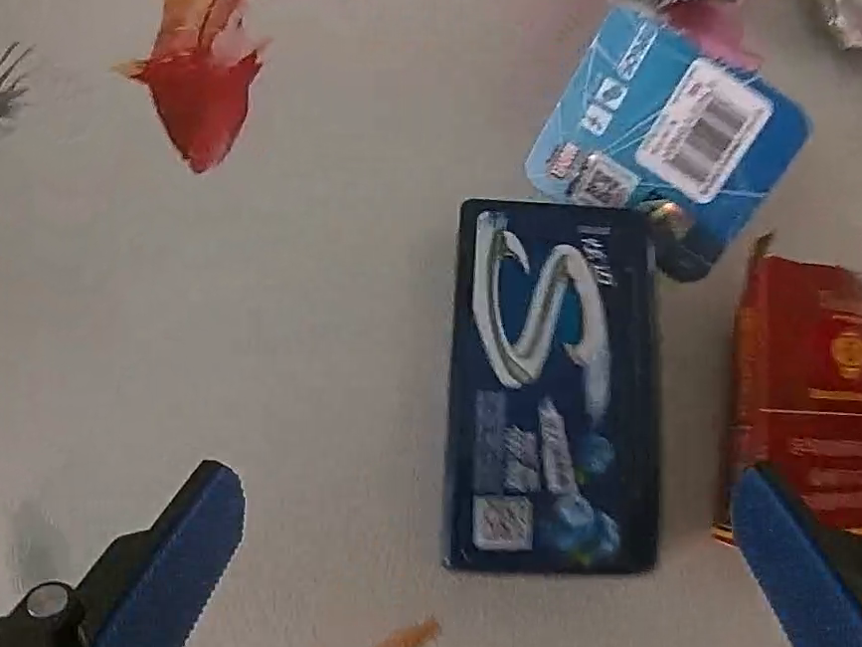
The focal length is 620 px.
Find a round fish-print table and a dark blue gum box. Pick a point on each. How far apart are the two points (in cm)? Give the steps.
Round fish-print table: at (188, 305), depth ≈ 14.7 cm
Dark blue gum box: at (551, 384), depth ≈ 13.6 cm
Difference in the image plane ≈ 9.4 cm
Depth difference = 14.7 − 13.6 = 1.1 cm
Straight-line distance = √(difference in the image plane² + depth difference²) = √(9.4² + 1.1²) = 9.5 cm
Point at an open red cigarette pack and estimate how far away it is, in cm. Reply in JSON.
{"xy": [819, 404], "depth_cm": 13.7}
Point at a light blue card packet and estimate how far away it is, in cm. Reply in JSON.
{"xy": [670, 125], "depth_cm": 15.0}
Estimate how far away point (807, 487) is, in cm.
13.1
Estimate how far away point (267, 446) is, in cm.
14.0
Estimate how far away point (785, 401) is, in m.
0.14
